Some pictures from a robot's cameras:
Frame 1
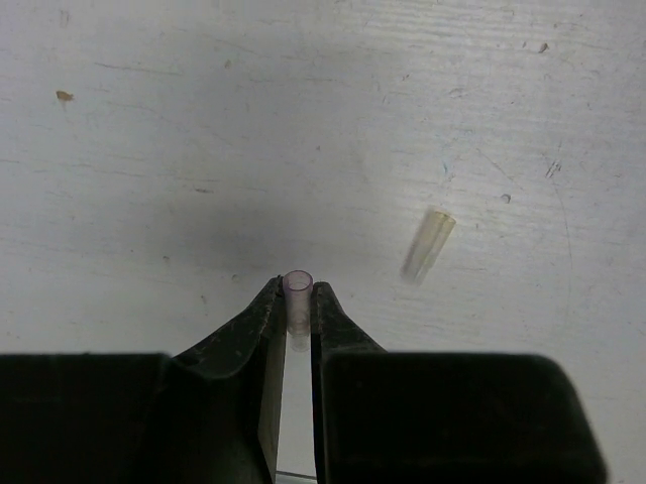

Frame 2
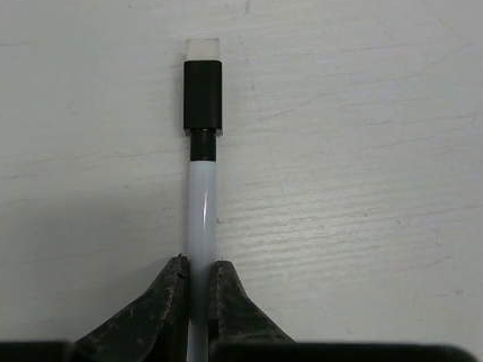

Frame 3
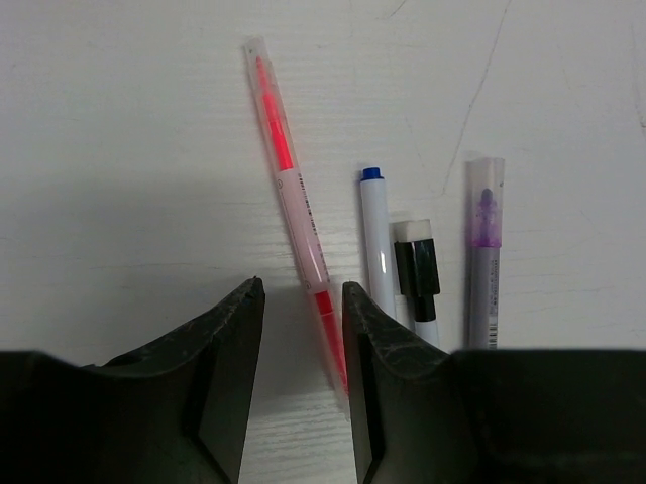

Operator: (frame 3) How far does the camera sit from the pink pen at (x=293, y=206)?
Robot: 0.154 m.
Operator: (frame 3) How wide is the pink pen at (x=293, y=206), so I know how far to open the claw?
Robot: Just about 0.011 m.
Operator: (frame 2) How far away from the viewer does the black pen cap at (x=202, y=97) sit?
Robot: I'd estimate 0.139 m.
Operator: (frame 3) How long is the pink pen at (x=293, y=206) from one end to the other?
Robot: Probably 0.144 m.
